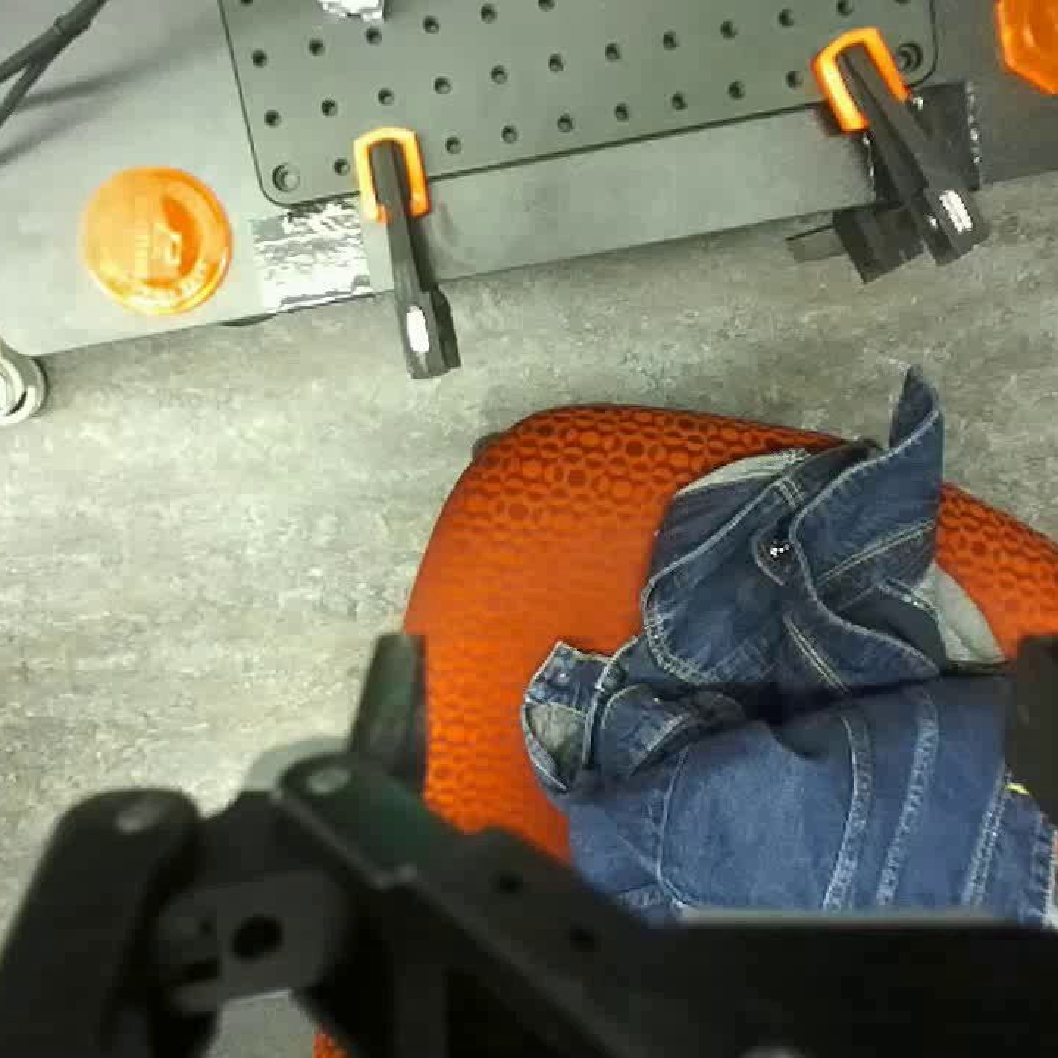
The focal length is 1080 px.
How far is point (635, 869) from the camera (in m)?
0.611
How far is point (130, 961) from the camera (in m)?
0.089
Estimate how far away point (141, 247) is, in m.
0.489
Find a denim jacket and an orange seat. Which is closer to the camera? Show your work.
Denim jacket: pixel (764, 754), depth ≈ 57.4 cm
Orange seat: pixel (535, 563), depth ≈ 70.6 cm
Depths: 57.4 < 70.6
Closer: denim jacket
